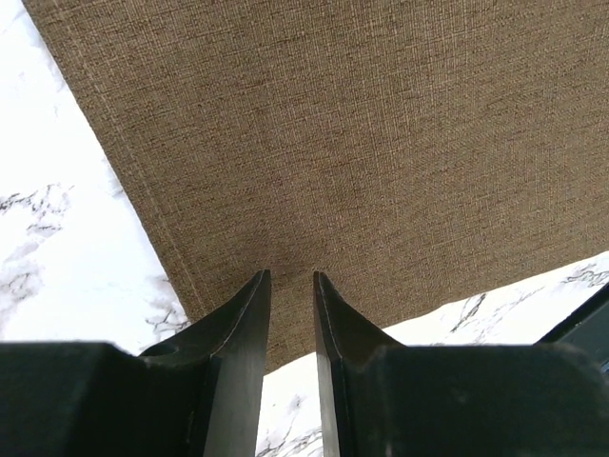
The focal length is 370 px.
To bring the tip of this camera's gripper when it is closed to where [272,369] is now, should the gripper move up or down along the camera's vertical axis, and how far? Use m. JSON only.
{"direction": "down", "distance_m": 0.050}

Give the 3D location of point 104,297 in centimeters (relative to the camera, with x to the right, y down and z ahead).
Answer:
(-8.9, 2.8, 16.2)

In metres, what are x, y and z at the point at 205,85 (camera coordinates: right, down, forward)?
(-0.036, -0.052, 0.130)

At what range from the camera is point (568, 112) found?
0.157 meters

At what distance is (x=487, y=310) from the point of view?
0.724 ft

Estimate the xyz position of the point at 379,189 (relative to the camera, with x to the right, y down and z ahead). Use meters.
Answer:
(0.030, -0.018, 0.156)

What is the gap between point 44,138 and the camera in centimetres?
12.8

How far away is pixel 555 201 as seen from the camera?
17.5 cm

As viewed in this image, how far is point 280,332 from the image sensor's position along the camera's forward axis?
0.587 feet

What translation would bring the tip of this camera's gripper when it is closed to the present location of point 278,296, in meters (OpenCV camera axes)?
(-0.007, 0.010, 0.022)

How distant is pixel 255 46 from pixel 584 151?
152 millimetres

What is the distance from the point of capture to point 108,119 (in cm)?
12.9

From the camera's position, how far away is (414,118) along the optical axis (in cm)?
14.9

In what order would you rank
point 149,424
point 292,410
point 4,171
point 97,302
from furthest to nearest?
point 292,410, point 97,302, point 4,171, point 149,424

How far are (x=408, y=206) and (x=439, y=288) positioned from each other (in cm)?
4.7

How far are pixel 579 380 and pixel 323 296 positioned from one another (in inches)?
3.29

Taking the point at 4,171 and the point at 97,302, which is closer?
the point at 4,171

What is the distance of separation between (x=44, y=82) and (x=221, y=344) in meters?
0.107

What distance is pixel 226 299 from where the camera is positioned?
0.169 meters

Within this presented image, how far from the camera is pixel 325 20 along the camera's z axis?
0.421 ft

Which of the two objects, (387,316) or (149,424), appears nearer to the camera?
(149,424)

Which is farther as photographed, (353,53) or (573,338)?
(573,338)

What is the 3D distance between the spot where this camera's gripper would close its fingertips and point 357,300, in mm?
43

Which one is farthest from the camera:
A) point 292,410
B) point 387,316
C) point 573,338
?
point 573,338

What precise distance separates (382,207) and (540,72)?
83 mm

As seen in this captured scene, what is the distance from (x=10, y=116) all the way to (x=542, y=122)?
20.2cm

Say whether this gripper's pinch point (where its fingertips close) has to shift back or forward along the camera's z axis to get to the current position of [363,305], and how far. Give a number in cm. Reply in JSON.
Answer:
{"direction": "forward", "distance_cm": 3.0}
